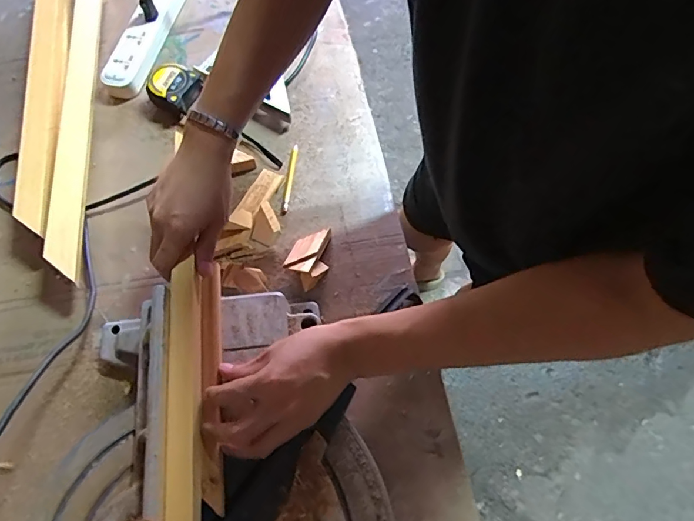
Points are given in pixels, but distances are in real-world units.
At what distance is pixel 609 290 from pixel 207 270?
0.34 m

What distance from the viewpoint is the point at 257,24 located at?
1.364 ft

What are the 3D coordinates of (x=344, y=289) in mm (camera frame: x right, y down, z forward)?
(-6, 36, 566)

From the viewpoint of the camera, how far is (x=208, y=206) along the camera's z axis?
17.23 inches

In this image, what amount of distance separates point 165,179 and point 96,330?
23.0cm

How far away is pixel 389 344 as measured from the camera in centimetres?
39.8

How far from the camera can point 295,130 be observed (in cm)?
65.6

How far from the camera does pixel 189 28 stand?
2.405ft

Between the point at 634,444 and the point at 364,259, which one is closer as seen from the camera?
the point at 364,259

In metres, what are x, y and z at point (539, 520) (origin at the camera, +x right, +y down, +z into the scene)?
(0.454, 0.620, 1.138)

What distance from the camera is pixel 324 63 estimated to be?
27.96 inches

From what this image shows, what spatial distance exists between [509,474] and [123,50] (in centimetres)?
123.8

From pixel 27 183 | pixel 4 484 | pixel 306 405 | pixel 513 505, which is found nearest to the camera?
pixel 306 405

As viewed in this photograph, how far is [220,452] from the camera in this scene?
40.3 cm

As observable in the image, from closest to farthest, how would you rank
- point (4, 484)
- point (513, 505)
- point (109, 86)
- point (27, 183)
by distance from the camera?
point (4, 484) → point (27, 183) → point (109, 86) → point (513, 505)

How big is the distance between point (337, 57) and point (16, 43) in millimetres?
537

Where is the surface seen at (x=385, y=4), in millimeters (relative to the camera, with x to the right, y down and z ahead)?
(139, -967, 1744)

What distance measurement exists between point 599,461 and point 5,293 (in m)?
1.31

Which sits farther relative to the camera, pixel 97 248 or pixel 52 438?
pixel 97 248

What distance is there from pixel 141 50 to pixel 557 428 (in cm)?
127.2

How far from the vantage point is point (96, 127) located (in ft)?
2.11

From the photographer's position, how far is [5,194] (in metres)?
0.61

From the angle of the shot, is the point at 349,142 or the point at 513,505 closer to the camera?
the point at 349,142
